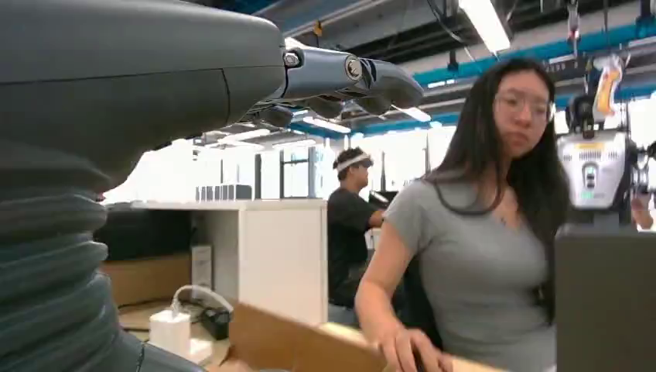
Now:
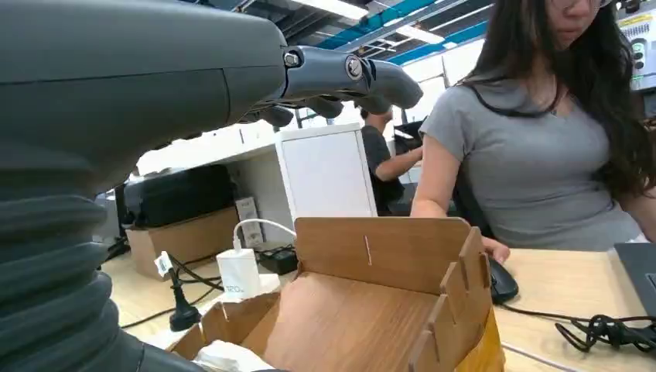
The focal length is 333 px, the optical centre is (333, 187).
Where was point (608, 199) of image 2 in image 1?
[544, 318]
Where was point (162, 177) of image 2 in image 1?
[126, 210]
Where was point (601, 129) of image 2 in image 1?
[542, 249]
